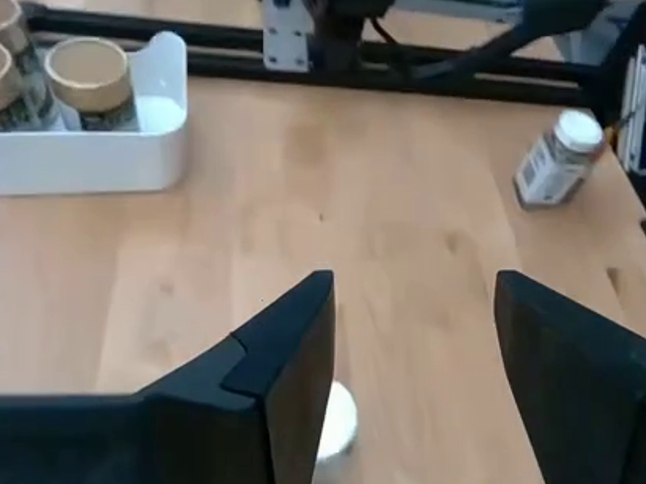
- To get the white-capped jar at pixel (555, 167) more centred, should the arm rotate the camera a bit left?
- no
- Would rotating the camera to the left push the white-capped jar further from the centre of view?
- yes
